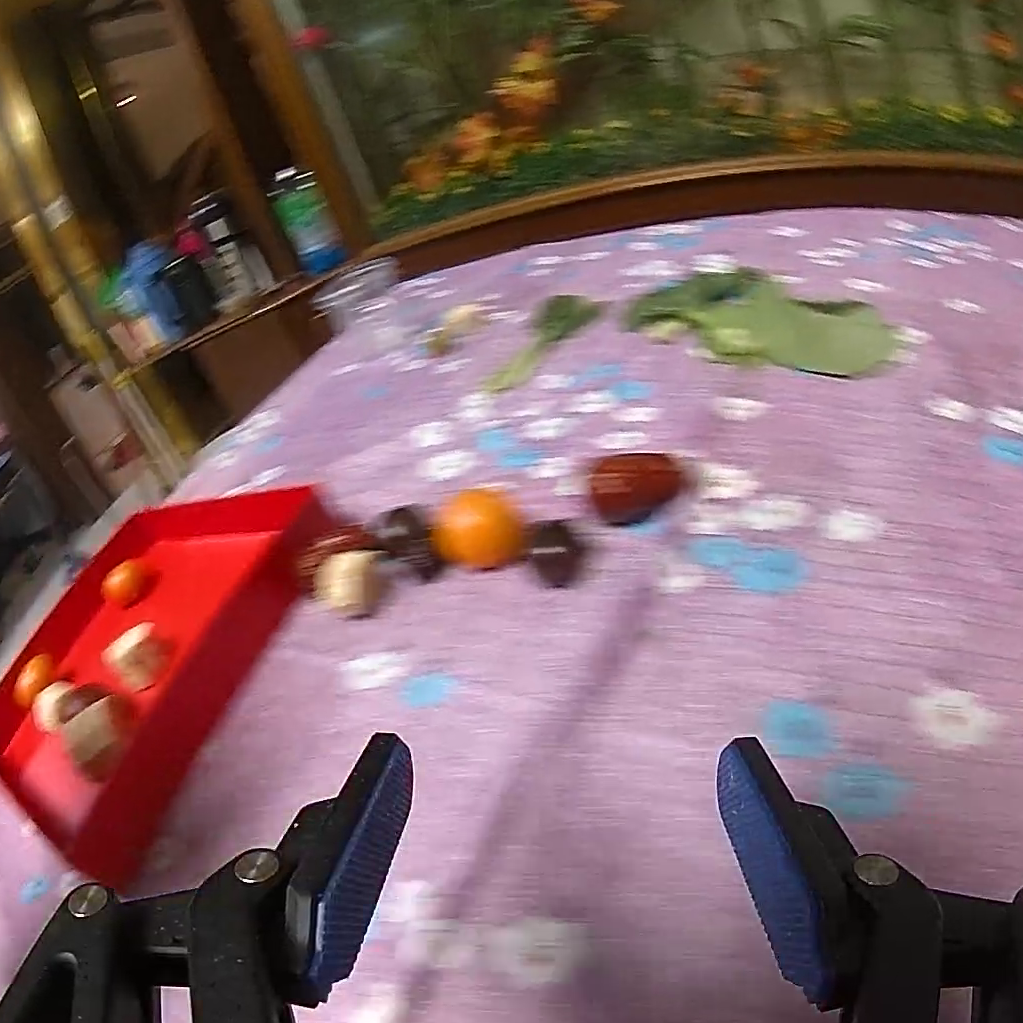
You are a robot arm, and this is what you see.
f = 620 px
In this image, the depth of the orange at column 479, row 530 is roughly twenty-six centimetres.
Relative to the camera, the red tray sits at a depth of thirty-six centimetres.
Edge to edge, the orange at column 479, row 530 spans four centimetres.
